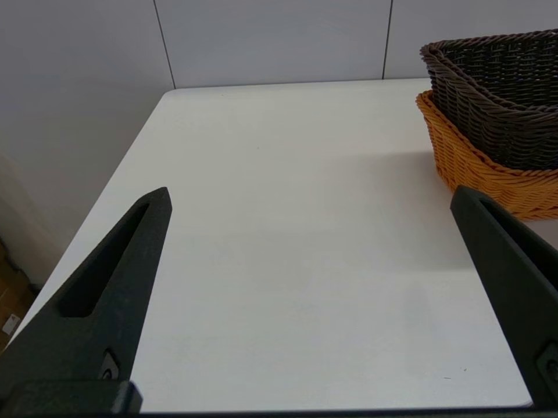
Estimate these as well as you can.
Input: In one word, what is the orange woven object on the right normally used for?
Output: Storage
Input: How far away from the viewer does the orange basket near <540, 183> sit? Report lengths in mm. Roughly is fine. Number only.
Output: 316
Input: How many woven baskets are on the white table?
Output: Two baskets
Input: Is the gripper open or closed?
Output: It is open
